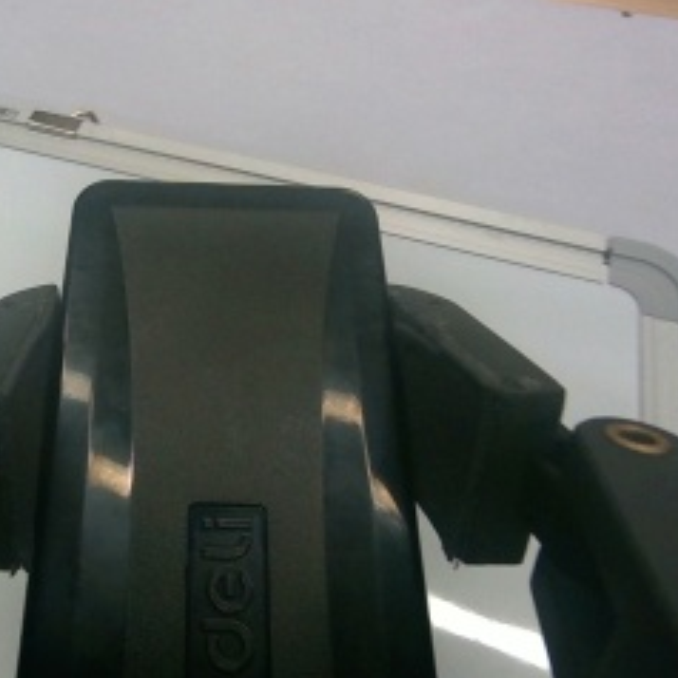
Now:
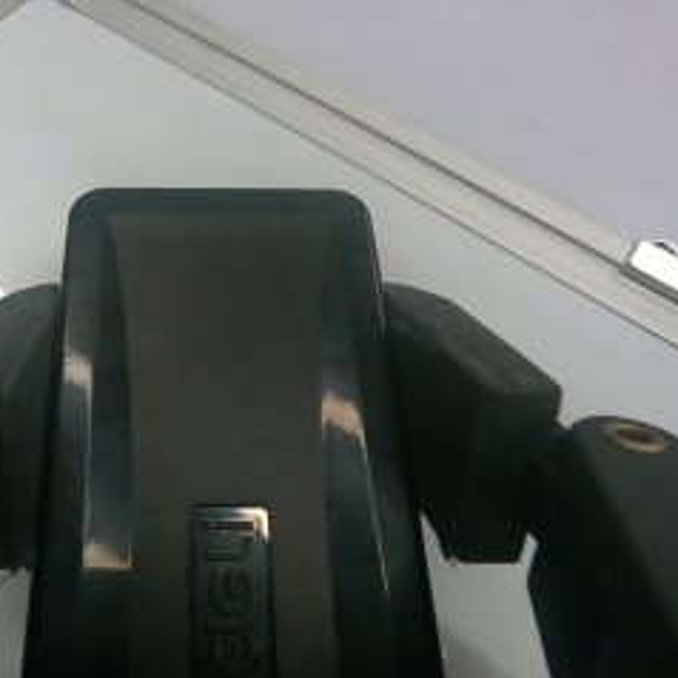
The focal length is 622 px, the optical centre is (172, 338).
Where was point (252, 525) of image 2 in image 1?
moved
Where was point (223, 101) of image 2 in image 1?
out of view
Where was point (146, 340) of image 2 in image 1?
moved
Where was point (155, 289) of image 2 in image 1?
moved
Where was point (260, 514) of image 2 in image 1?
moved
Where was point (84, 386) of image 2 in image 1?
moved
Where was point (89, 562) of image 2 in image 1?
moved
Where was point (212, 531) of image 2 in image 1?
moved
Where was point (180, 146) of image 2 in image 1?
out of view
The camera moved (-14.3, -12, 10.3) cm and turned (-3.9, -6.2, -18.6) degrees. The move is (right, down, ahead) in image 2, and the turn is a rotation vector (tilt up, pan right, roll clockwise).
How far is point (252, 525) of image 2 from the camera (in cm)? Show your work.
Match in image 1: it moved, so can't triangulate
Estimated depth ≈ 7.3 cm
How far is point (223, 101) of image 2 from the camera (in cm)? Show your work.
Match in image 1: out of view, so can't triangulate
Estimated depth ≈ 15.9 cm
